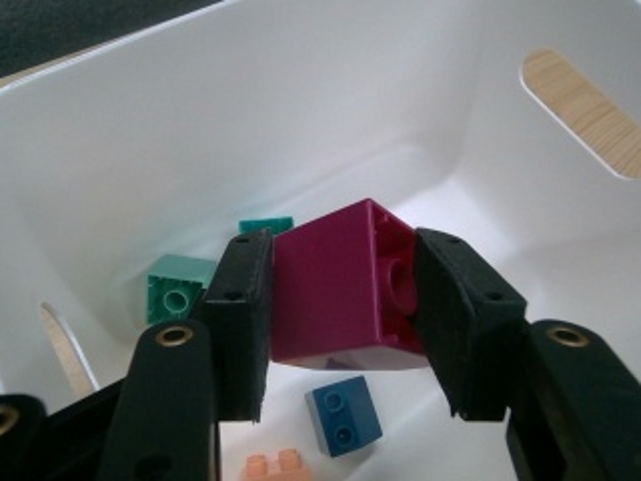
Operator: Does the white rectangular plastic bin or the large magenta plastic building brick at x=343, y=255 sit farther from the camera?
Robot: white rectangular plastic bin
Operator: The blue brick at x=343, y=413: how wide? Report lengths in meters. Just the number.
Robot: 0.031
